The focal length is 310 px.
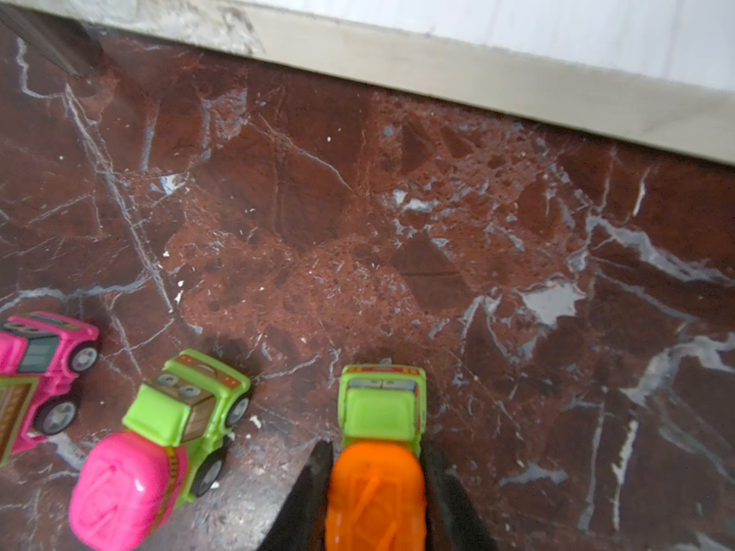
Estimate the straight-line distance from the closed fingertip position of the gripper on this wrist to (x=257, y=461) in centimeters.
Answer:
5.0

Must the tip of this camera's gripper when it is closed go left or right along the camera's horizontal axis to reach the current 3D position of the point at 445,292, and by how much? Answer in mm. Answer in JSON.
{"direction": "right", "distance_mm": 30}

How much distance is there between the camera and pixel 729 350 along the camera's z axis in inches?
4.13

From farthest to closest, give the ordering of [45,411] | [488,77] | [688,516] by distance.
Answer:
[45,411] → [688,516] → [488,77]

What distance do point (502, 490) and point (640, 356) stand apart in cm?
6.6

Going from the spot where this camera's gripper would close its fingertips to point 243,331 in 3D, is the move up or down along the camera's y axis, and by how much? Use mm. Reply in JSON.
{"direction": "up", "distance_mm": 29}

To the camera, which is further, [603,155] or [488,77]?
[603,155]

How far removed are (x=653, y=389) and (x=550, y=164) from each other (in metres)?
0.086

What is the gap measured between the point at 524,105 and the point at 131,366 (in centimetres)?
16.7

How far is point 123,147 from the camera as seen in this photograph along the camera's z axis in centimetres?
15.8

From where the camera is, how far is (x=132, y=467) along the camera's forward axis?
0.089m

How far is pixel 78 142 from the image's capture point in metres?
0.162

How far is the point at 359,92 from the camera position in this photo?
0.147 metres

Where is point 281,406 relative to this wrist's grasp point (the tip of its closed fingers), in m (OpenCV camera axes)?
(-0.034, -0.004, 0.027)

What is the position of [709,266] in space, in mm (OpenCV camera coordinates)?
(125, -3, 111)

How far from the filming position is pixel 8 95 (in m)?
0.176

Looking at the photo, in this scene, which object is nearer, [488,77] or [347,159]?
[488,77]

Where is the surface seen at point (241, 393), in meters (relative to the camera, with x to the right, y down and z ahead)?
(-0.046, 0.040, 0.114)

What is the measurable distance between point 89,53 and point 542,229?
24.1cm

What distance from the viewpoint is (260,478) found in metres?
0.116

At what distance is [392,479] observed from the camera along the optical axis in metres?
0.074

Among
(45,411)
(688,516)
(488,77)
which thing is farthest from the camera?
(45,411)

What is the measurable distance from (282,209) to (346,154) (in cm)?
3.7

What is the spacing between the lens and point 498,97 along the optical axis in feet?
0.249

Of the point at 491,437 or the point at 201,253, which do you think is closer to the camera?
the point at 491,437

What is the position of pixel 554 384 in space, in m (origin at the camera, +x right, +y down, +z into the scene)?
(0.067, 0.036, 0.110)

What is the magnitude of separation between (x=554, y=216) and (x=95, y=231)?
20.5 cm
